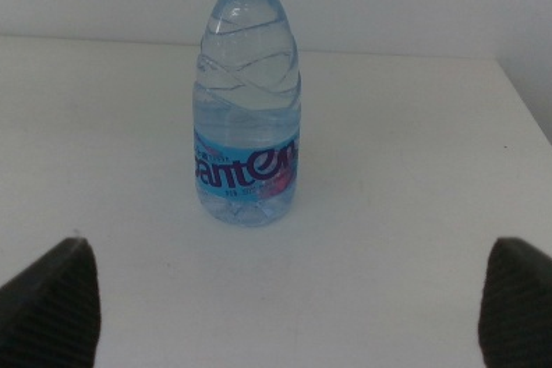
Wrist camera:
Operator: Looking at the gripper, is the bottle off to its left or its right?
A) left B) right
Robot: A
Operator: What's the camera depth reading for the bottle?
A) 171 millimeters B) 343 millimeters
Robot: B
